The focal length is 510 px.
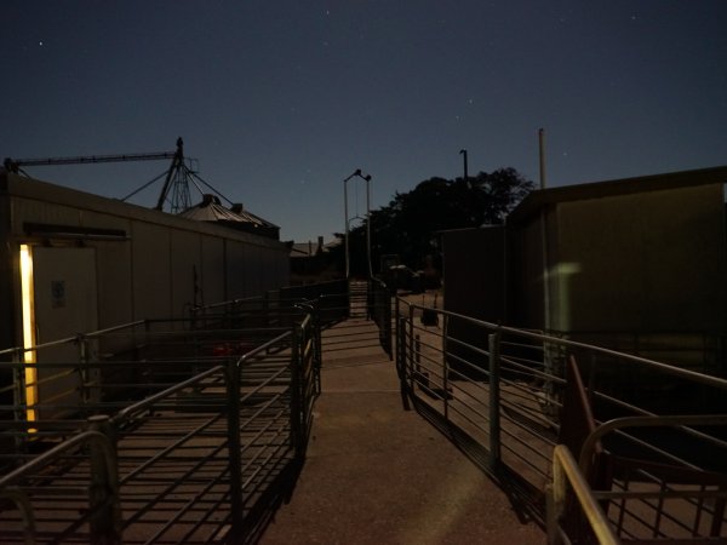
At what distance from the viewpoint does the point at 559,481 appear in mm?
2407

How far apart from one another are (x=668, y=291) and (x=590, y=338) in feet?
5.28

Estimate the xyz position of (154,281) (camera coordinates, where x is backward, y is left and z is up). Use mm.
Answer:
(-11275, 4608, -202)

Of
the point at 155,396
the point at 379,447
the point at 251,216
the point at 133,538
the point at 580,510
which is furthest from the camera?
the point at 251,216

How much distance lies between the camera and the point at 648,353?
9.30m

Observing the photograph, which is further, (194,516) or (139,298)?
(139,298)

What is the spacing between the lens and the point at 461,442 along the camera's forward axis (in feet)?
20.0

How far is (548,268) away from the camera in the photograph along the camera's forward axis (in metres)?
9.82

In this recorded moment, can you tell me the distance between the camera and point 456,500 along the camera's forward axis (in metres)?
4.61

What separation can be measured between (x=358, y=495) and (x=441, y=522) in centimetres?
90

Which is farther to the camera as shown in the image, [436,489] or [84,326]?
[84,326]

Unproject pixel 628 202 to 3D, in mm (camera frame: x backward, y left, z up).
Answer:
(-9301, -4873, 1281)

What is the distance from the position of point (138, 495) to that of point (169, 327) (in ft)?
24.6

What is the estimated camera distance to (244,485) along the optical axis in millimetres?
4572

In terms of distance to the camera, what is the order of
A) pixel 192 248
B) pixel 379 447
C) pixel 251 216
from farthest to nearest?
pixel 251 216 → pixel 192 248 → pixel 379 447

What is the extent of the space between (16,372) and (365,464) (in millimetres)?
4166

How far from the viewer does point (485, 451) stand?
5671mm

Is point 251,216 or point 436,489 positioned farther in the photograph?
point 251,216

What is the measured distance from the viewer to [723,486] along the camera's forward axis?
2566 mm

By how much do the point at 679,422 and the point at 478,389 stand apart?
7.07 m

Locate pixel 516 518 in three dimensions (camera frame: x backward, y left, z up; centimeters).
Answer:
(-423, -128, -206)

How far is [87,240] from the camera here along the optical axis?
8.66m

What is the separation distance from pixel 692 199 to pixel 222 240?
12676 millimetres
